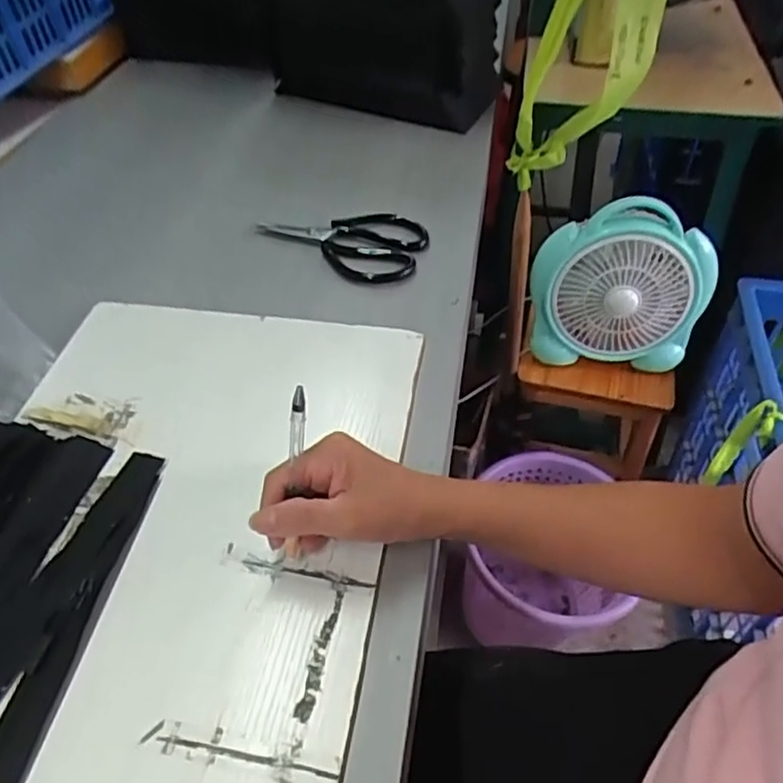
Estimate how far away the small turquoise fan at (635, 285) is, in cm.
95.6
